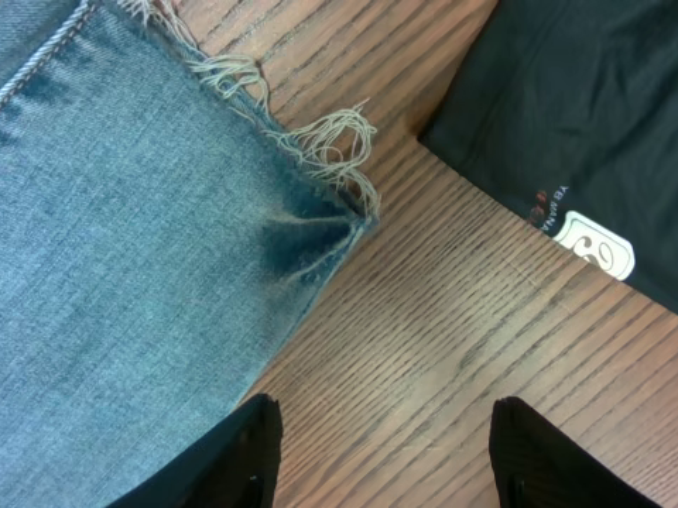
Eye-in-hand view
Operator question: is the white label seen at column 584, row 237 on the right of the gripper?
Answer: Yes
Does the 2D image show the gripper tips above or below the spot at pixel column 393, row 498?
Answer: Above
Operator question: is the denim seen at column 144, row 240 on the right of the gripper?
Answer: No
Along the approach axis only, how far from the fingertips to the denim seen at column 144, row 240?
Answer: 7.6 cm
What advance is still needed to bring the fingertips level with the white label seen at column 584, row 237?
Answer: 9.1 cm
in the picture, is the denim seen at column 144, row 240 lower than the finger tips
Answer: No
